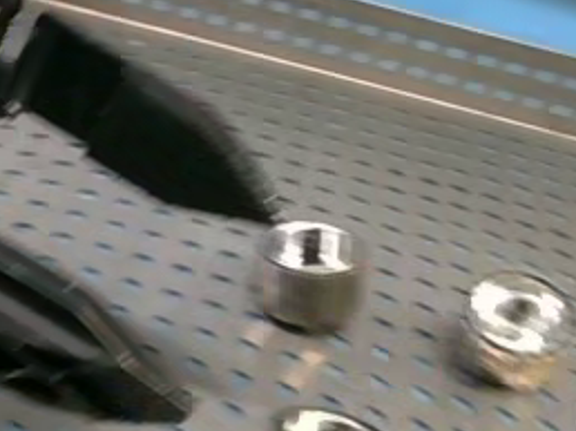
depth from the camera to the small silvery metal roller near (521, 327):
294 millimeters
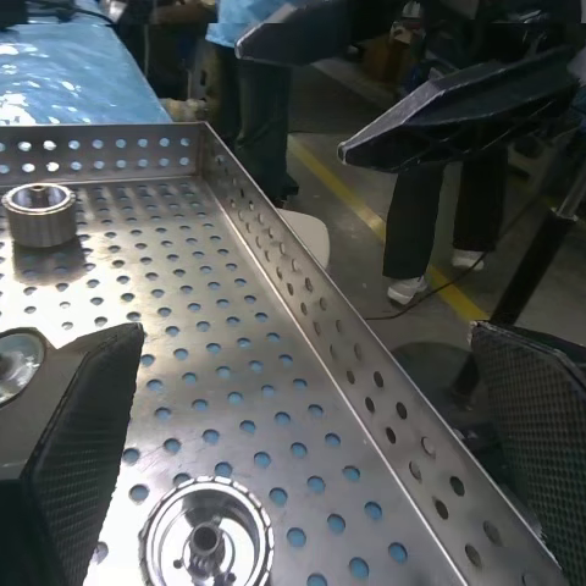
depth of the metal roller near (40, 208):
274 millimeters
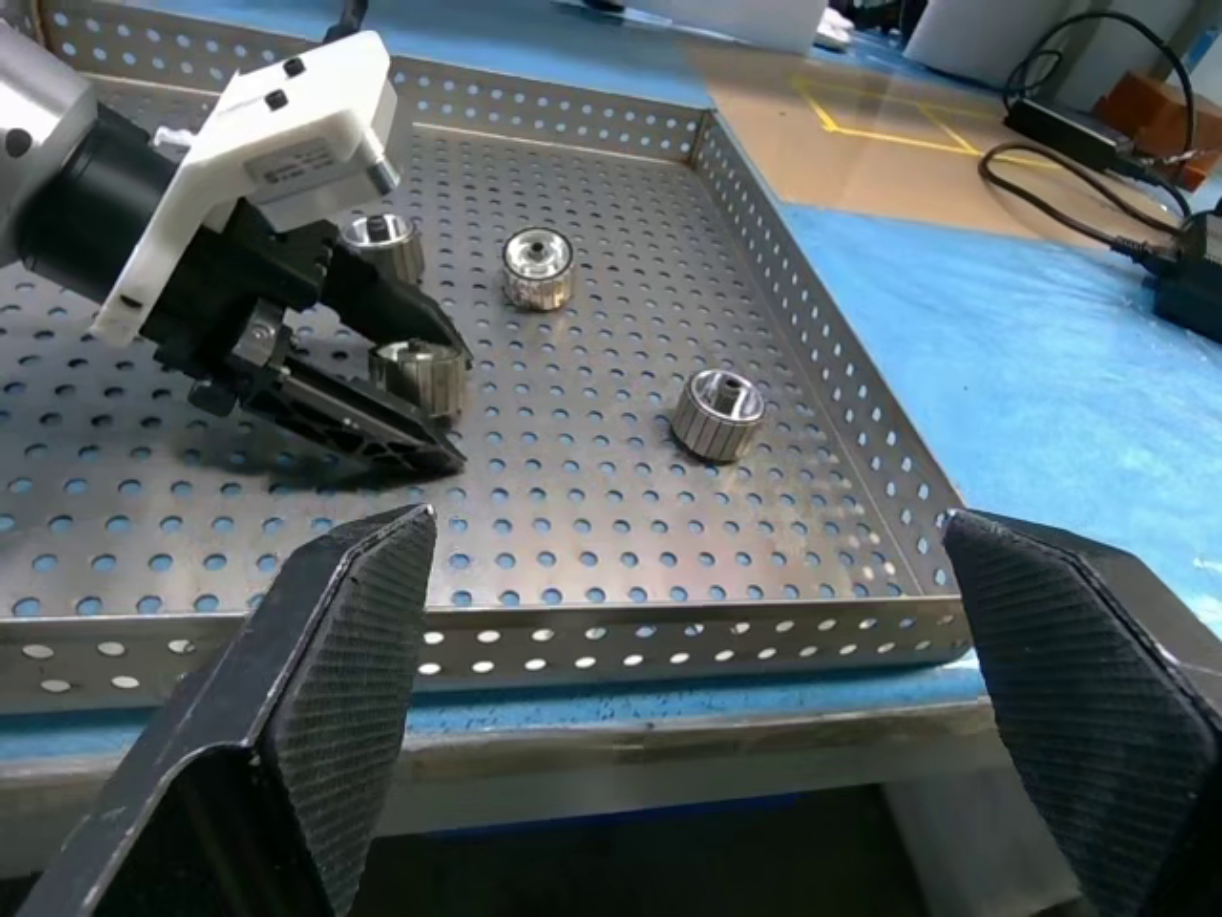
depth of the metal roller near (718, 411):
300 millimeters
